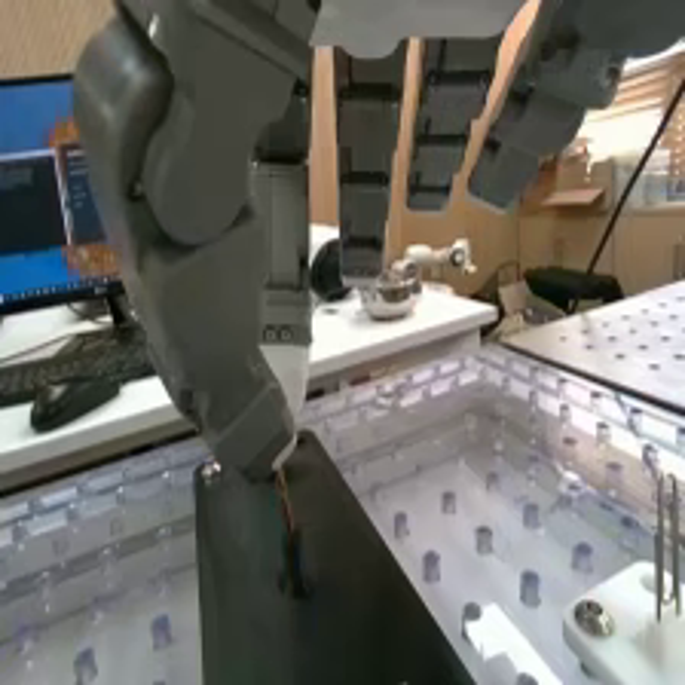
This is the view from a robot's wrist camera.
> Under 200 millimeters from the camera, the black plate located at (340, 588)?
yep
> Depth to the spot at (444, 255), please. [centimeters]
about 265 centimeters
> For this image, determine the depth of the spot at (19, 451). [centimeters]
about 49 centimeters
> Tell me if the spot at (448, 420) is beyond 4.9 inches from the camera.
yep
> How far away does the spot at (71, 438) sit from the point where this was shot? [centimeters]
about 50 centimeters
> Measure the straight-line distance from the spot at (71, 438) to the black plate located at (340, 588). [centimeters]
about 49 centimeters
